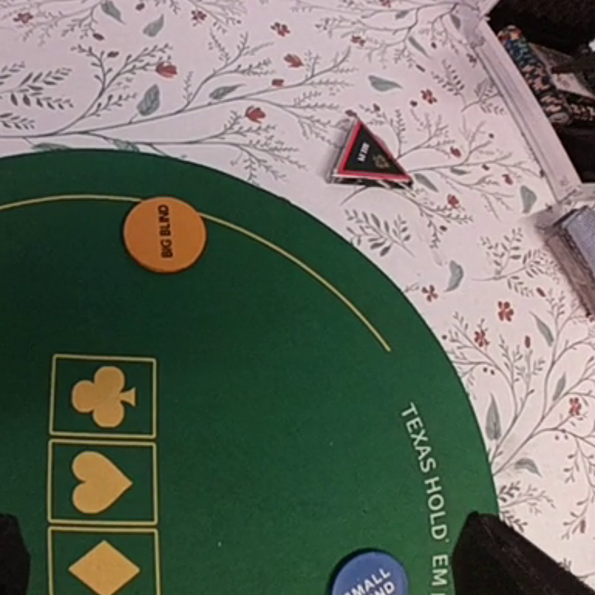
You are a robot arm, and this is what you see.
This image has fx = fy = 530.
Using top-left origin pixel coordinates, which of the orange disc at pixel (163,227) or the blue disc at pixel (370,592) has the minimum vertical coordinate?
The orange disc.
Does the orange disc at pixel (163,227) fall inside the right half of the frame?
No.
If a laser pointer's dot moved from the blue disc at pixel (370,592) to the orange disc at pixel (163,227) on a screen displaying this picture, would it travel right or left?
Left.
